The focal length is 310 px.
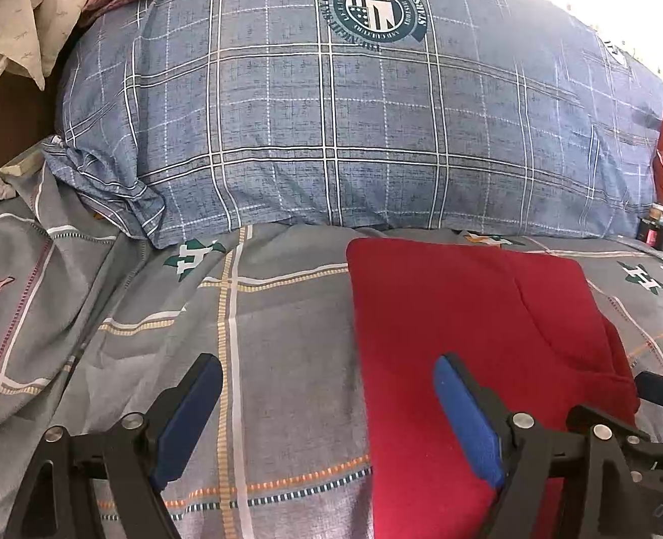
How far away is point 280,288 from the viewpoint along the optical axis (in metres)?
0.302

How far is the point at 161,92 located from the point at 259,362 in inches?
15.53

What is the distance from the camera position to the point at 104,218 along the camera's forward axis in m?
0.321

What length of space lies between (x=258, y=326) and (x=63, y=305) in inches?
8.16

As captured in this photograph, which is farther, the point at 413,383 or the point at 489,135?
the point at 489,135

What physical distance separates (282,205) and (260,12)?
0.965 feet

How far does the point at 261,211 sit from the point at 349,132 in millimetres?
158

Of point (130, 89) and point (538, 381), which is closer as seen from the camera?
point (538, 381)

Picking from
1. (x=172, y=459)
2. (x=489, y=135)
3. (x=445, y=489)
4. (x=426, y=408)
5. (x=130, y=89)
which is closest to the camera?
(x=172, y=459)

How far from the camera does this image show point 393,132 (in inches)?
14.93

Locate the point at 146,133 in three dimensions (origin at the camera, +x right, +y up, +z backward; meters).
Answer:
(-0.263, 0.195, -0.356)

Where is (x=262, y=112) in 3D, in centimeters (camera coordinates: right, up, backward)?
(-8.9, 20.4, -36.1)

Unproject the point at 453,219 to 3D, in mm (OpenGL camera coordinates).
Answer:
(181, 75, -434)

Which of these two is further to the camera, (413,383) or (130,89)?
(130,89)

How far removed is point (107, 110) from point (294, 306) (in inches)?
15.49

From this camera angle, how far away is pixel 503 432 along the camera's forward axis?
0.064 metres

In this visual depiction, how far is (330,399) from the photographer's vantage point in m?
0.201

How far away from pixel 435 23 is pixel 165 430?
53.0 cm

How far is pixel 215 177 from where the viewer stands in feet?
1.225

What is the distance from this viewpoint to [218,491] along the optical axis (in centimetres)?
14.0

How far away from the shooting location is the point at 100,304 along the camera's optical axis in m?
0.261

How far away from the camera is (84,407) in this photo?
0.562 ft

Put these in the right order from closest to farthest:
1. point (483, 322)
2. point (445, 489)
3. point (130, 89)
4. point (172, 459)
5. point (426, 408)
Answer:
point (172, 459), point (445, 489), point (426, 408), point (483, 322), point (130, 89)
